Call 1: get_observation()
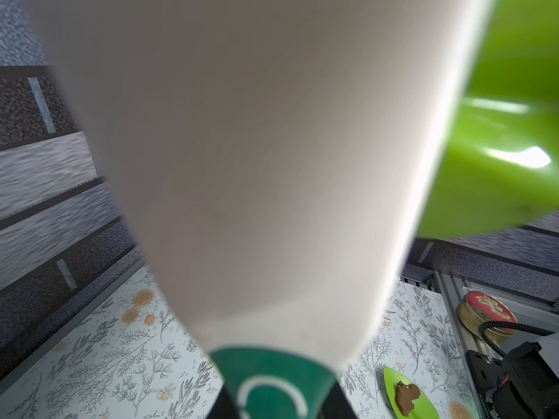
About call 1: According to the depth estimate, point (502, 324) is 40.9 centimetres from the camera.
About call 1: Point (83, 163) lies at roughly 41.3 centimetres from the camera.
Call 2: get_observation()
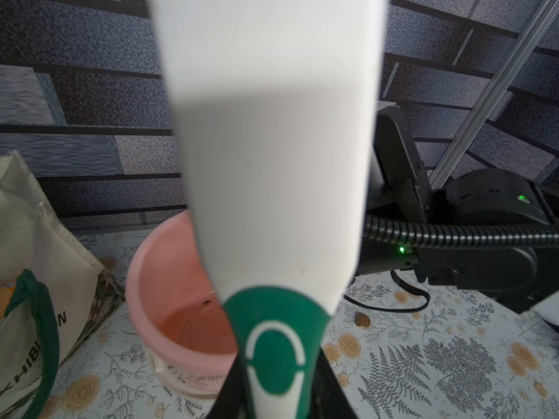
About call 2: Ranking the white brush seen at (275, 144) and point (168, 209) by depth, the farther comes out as point (168, 209).
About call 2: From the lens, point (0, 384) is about 19.0 centimetres away.
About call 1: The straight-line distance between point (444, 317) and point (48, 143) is 82.7 centimetres.
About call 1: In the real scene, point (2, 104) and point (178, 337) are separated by 40.8 centimetres, point to point.
